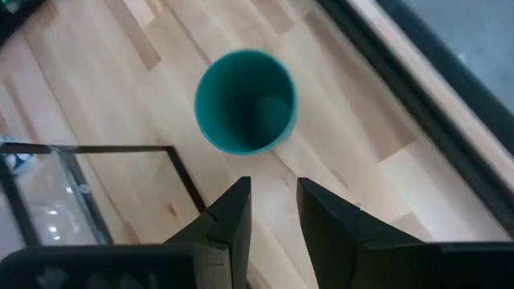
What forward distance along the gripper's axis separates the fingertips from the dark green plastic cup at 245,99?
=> 0.177 meters.
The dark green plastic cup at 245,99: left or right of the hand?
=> Left.
